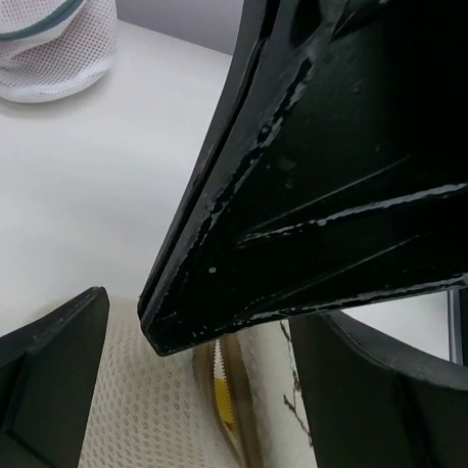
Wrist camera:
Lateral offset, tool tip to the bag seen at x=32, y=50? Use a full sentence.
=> Measured sideways from the fingers, the position of the bag seen at x=32, y=50 is 177 mm left.
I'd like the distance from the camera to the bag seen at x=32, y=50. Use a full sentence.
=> The picture puts the bag seen at x=32, y=50 at a depth of 423 mm.
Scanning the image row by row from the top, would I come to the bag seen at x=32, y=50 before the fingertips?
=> Yes.
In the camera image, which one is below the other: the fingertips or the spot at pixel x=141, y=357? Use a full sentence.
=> The spot at pixel x=141, y=357 appears below the fingertips in the camera image.
